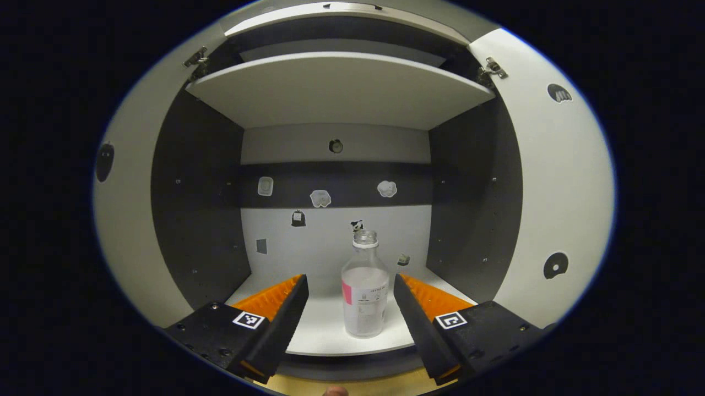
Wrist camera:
The bottle at 364,289 has a depth from the camera of 17.1 centimeters.
Of the open cabinet at 336,91 and the point at 357,328, the more distant from the viewpoint is the open cabinet at 336,91.
Relative to the camera, the point at 217,233 sits at a depth of 26.7 centimeters.
The Euclidean distance from the bottle at 364,289 to the open cabinet at 336,91 measures 33.2 centimeters.
In camera coordinates, the point at 334,323 has a depth of 23.6 centimeters.
Between the point at 216,281 and the point at 278,271, the nearer to the camera turns out to be the point at 216,281.
Of the point at 378,301 and the point at 310,202, the camera is closer to the point at 378,301.
The 3D distance between the point at 310,202 and the point at 278,271 comes to 23.1 centimeters.
